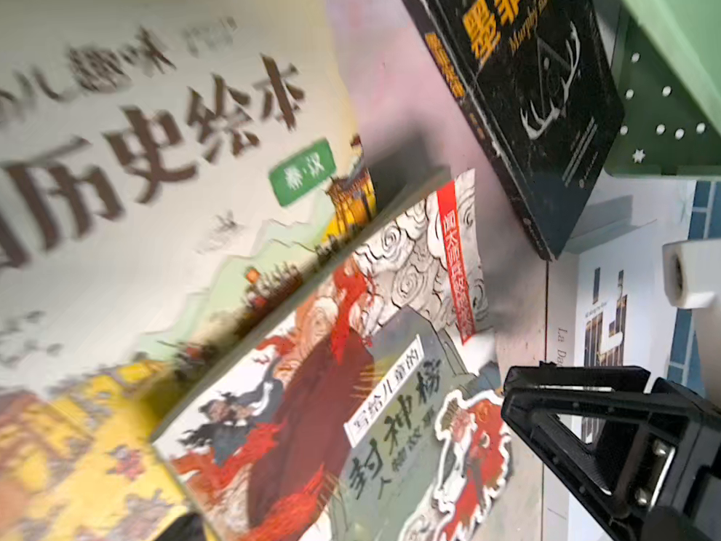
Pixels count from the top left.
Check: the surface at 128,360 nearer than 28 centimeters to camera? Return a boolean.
true

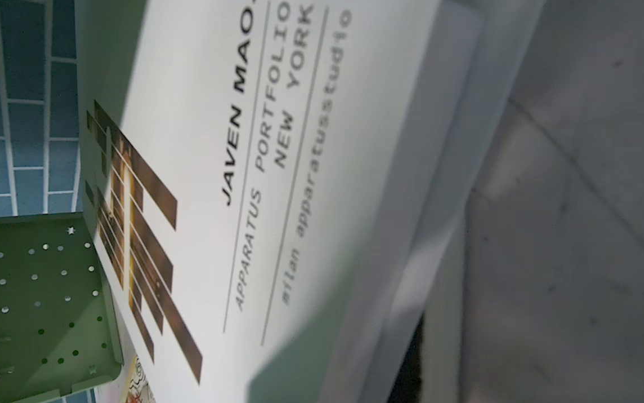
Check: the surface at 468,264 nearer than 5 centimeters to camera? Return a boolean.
false

